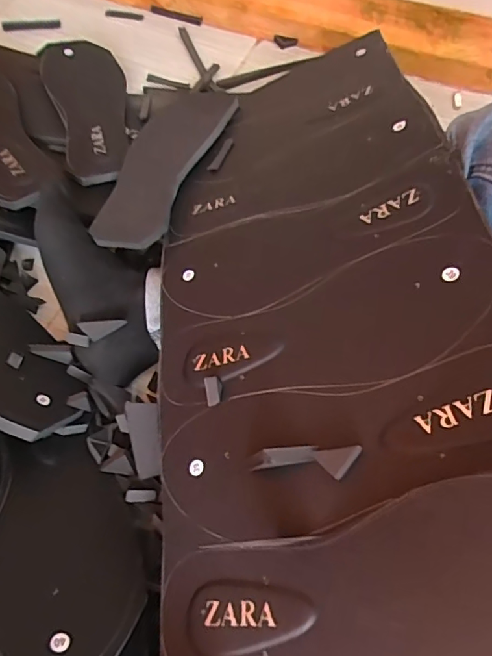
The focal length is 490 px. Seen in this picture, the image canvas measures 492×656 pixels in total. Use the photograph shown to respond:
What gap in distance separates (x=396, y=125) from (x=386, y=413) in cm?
26.1

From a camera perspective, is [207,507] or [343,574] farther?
[207,507]

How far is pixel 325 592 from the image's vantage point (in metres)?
0.269

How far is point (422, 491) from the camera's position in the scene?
0.255 meters

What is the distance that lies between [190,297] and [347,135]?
0.697ft

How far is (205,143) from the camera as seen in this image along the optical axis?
0.544 metres

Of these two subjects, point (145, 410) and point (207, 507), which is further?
point (145, 410)

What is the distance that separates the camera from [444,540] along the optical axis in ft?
0.799

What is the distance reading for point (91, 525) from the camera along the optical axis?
0.356m

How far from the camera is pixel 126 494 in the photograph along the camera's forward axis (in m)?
0.382

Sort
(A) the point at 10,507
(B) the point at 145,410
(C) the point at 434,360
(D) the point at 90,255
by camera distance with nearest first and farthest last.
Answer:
(C) the point at 434,360 < (A) the point at 10,507 < (B) the point at 145,410 < (D) the point at 90,255

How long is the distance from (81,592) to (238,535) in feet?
0.357

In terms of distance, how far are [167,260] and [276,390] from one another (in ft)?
0.585

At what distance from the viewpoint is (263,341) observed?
1.205 ft

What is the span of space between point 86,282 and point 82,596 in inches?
10.21

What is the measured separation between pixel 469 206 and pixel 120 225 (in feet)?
1.016

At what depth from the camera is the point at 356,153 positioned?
436mm

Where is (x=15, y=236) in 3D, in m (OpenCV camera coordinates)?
(-0.242, -0.096, 0.516)

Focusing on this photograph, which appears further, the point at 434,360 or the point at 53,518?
the point at 53,518

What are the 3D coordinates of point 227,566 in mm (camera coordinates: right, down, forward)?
(-11, 145, 300)

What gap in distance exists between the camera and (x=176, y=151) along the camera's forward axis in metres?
0.549

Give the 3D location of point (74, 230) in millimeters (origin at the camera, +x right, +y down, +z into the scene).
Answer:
(-164, -93, 473)

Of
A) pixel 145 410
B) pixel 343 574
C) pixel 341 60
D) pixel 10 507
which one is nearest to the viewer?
pixel 343 574
